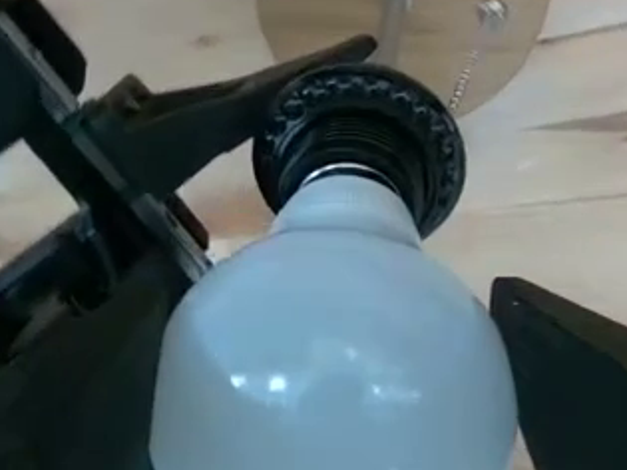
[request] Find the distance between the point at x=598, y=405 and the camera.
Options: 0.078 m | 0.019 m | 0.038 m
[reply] 0.078 m
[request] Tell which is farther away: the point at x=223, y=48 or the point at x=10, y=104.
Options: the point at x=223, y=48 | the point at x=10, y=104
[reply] the point at x=223, y=48
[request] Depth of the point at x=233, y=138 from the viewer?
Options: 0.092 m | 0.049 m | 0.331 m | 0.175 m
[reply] 0.175 m
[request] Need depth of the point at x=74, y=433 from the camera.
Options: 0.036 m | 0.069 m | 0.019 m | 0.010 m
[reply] 0.069 m
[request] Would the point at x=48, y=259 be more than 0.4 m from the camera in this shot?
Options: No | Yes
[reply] No
